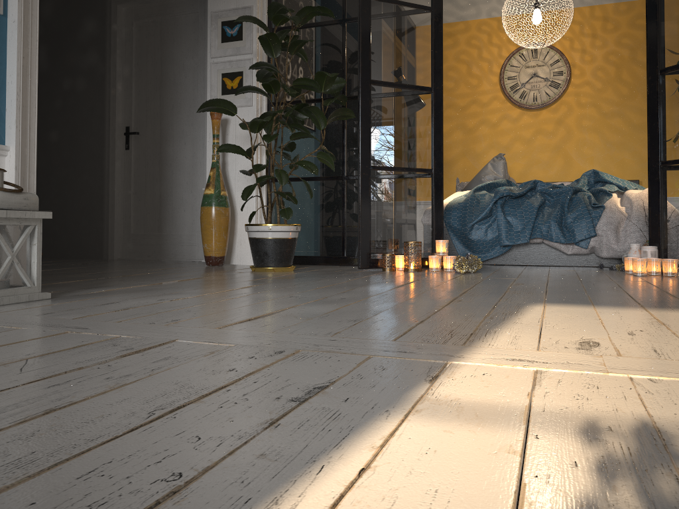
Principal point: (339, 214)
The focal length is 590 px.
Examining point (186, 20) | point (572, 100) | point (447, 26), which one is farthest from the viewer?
point (447, 26)

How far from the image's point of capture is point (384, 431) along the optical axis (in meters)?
0.74

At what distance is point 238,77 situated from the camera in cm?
439

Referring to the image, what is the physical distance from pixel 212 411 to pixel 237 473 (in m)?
0.22

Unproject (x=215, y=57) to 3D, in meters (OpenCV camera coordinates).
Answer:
(-0.95, -1.19, 4.47)

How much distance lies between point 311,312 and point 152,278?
5.00 ft

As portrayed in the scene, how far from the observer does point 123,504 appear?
21.5 inches

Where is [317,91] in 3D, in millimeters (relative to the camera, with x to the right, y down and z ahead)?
(-142, -813, 3866)

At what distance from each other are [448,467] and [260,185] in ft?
11.0

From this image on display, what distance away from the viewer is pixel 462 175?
21.6 ft

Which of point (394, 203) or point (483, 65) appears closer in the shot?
point (394, 203)

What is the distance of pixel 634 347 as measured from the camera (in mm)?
1283

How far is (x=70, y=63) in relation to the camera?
5.29 m

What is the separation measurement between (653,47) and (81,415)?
3.79 meters

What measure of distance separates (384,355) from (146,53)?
467 cm

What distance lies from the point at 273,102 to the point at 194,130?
2.94 ft

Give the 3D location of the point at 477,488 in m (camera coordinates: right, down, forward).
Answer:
(0.14, 0.27, 0.58)

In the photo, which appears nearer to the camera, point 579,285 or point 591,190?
point 579,285

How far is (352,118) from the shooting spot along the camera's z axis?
13.9ft

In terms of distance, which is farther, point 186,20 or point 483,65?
point 483,65

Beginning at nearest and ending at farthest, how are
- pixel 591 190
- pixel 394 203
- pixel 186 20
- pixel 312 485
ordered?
1. pixel 312 485
2. pixel 394 203
3. pixel 591 190
4. pixel 186 20

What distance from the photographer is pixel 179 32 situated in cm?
504

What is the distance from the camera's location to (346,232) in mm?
4236
